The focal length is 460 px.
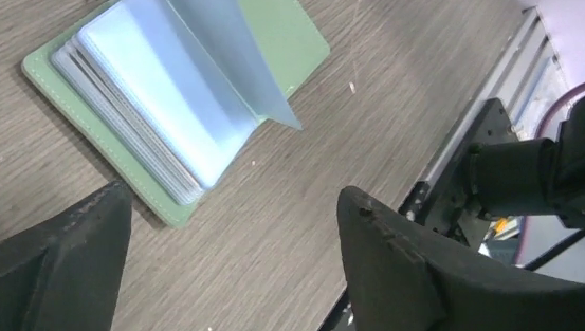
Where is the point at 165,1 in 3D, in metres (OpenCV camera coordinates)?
(-0.064, -0.082, 0.220)

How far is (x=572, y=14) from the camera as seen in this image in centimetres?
59.4

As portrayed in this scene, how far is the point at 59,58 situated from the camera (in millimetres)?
185

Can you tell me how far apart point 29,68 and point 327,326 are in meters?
0.22

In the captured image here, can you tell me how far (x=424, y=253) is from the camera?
9.3 cm

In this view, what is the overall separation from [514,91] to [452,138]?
0.16m

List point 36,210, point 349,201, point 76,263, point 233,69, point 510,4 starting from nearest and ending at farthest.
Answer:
point 76,263
point 349,201
point 36,210
point 233,69
point 510,4

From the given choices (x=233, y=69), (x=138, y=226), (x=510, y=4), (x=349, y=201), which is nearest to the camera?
(x=349, y=201)

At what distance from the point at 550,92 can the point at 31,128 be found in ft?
1.92

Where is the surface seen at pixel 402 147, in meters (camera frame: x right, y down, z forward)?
(0.085, -0.015, 0.370)

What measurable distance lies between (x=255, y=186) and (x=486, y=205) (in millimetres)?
229

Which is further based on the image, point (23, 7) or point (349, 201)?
point (23, 7)

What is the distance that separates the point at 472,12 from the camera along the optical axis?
0.49m

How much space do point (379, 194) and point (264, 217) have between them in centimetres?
10.9

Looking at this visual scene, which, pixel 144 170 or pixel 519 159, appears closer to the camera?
pixel 144 170

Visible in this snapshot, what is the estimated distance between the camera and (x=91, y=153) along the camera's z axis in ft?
0.66

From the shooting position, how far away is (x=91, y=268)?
109 millimetres

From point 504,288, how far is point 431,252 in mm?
26

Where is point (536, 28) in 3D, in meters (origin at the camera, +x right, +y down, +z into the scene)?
(0.306, -0.175, 0.603)

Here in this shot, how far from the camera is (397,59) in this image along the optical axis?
15.02 inches

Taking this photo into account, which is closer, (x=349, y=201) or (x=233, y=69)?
(x=349, y=201)

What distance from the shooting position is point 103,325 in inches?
4.70

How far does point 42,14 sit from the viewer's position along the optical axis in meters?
0.19
